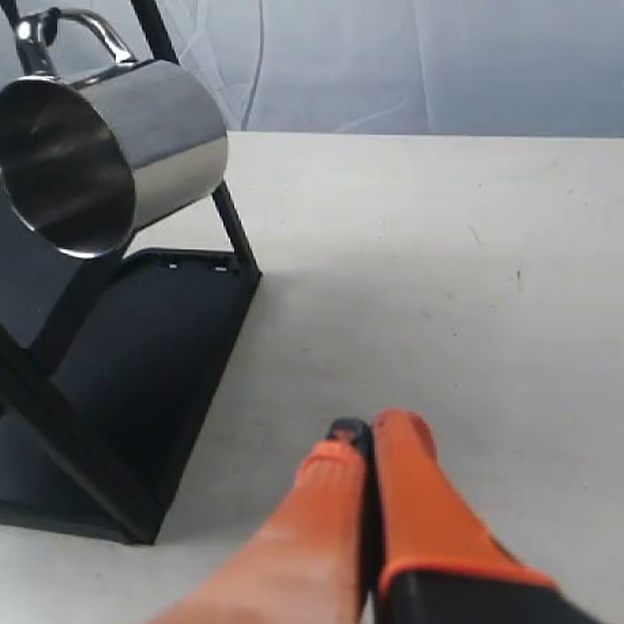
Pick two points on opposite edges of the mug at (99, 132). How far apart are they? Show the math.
Real size ~ 10.2 cm
Edge pixels: (36, 232), (146, 60)
Size in pixels = sqrt((146 - 36)**2 + (232 - 60)**2) = 204 px
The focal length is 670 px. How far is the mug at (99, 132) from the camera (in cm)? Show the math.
Distance from the camera = focal length * real size / size in pixels = 670 * 10.2 / 204 = 33.5 cm
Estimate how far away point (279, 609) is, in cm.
6.3
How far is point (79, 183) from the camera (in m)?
0.356
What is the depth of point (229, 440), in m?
0.473
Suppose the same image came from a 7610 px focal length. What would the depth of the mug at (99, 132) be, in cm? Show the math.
Distance from the camera = focal length * real size / size in pixels = 7610 * 10.2 / 204 = 380.5 cm
